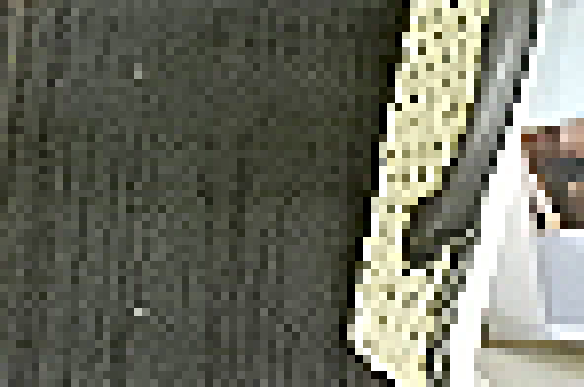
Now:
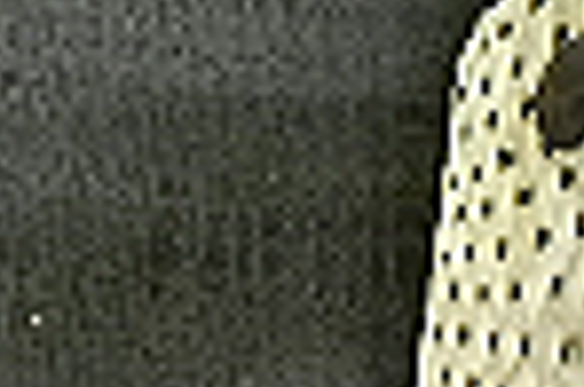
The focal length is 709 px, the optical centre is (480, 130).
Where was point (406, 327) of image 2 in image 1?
[380, 103]
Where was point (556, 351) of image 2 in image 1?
[461, 74]
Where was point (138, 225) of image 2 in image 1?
[203, 16]
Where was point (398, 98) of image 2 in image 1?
out of view
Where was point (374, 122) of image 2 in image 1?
out of view
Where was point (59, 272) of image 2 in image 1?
[152, 41]
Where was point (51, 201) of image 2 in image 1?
out of view
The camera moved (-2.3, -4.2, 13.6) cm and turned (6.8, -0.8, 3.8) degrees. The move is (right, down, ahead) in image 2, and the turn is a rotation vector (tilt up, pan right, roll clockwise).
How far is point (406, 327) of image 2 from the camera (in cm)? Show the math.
Match in image 1: (380, 103)
Lens distortion: small
Without the rotation = (380, 103) rotated by (-6.8, 0.8, -3.8) degrees = (391, 194)
Parallax in y = 194 - 327 = -133 px
Pixels from centre = 194 - 130 = 64 px
Depth = (focal length * move down - pixels from centre * move ahead) / parallax = (709 * (-4.2) - 64 * 13.6) / (-133) = (-2977.8 - 870.4) / (-133) = -3848.2 / (-133) = 28.9 cm
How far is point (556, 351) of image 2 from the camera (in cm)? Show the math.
Match in image 1: (461, 74)
Lens distortion: small
Without the rotation = (461, 74) rotated by (-6.8, 0.8, -3.8) degrees = (470, 159)
Parallax in y = 159 - 351 = -192 px
Pixels from centre = 159 - 130 = 29 px
Depth = (focal length * move down - pixels from centre * move ahead) / parallax = (709 * (-4.2) - 29 * 13.6) / (-192) = (-2977.8 - 394.4) / (-192) = -3372.2 / (-192) = 17.6 cm
